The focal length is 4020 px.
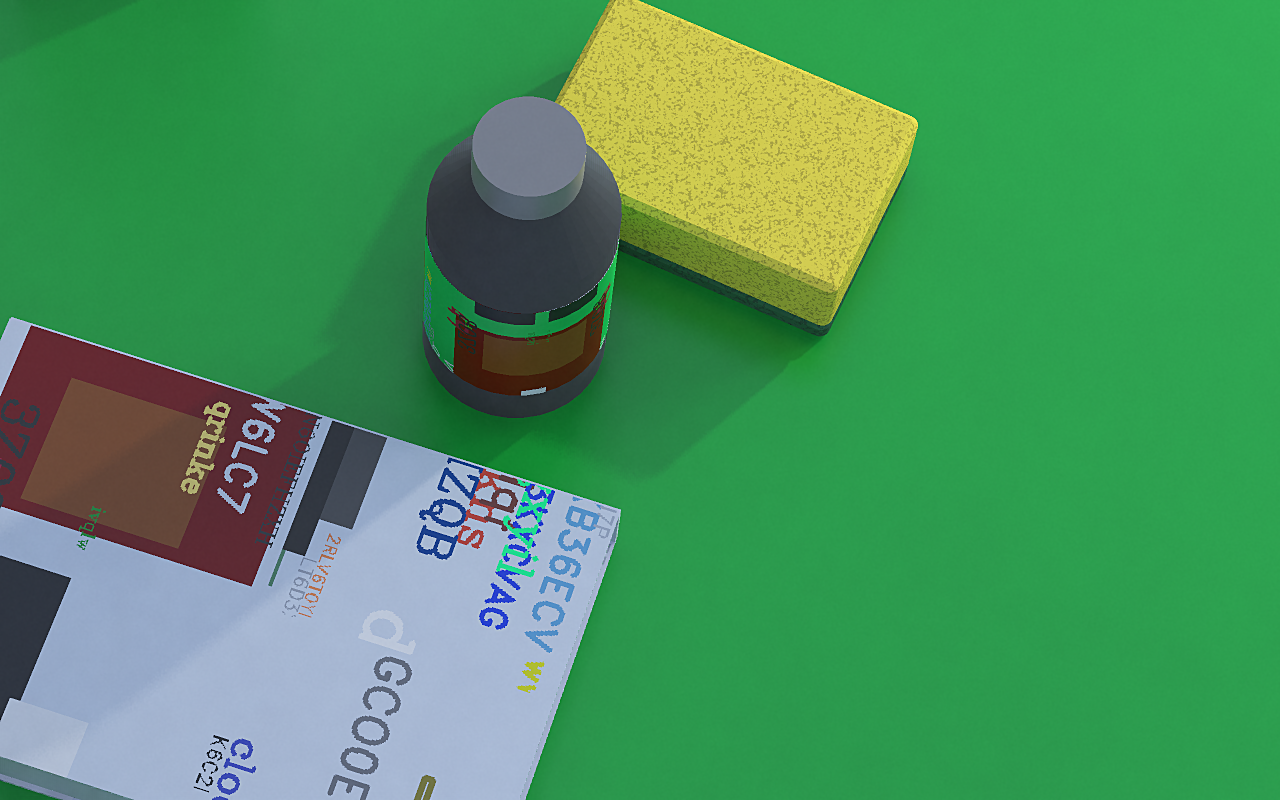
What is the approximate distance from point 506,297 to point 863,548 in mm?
133

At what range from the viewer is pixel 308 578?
1.09m

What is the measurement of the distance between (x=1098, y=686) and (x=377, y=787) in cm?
20.4

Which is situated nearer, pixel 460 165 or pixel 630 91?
pixel 460 165

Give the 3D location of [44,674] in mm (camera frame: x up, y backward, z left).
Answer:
(-74, -1077, 160)

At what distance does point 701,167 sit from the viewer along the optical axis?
1.14m

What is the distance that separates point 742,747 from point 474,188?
6.78 inches

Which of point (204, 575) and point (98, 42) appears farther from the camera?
point (98, 42)

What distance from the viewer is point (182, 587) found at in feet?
3.58

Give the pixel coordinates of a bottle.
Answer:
(520, 261)

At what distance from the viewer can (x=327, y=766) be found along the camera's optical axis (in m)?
1.07

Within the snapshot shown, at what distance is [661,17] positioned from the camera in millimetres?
1165

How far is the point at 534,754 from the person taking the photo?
3.531ft

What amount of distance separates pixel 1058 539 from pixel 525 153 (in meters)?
0.20

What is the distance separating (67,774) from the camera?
1065mm

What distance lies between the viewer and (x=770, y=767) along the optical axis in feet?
3.61

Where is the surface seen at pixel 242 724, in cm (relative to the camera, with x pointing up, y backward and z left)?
(-8.7, -107.5, 10.6)
